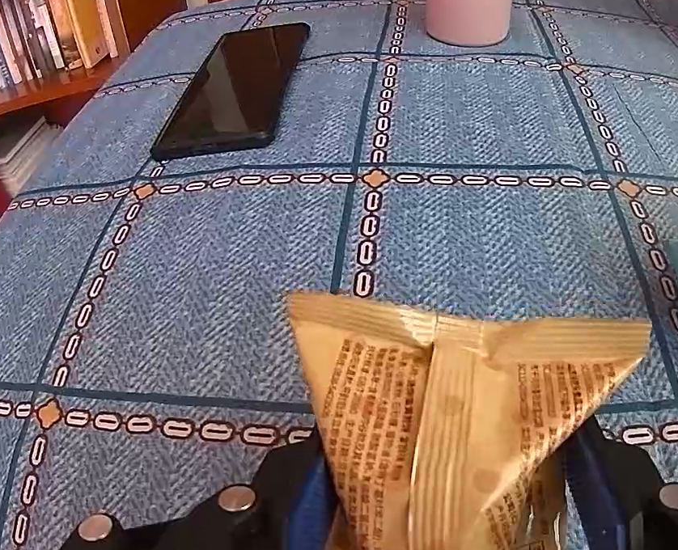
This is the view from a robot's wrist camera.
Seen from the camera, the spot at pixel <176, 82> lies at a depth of 13.1 in.
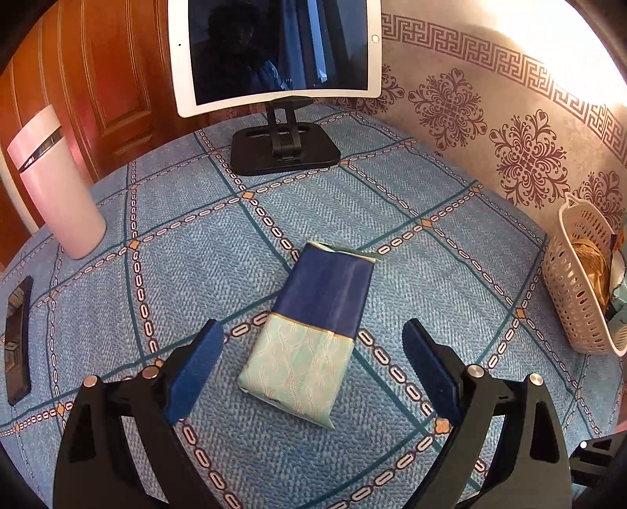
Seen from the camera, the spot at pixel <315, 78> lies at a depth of 8.2 in.
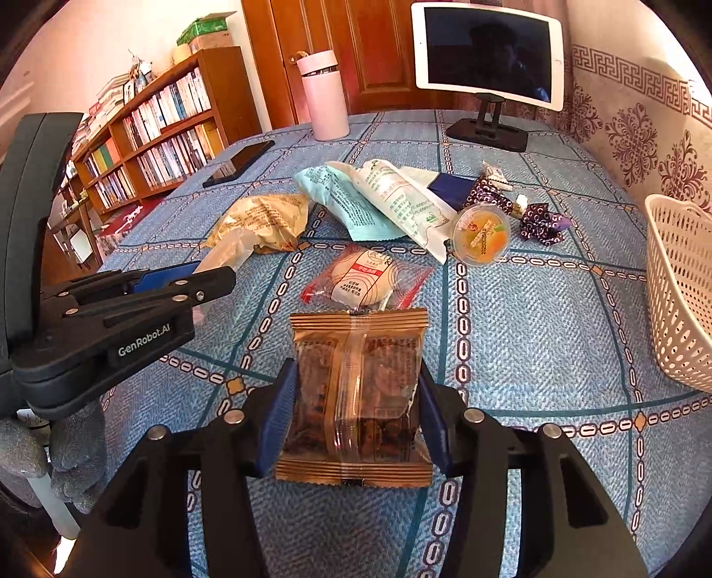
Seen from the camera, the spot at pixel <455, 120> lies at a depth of 16.9 in.
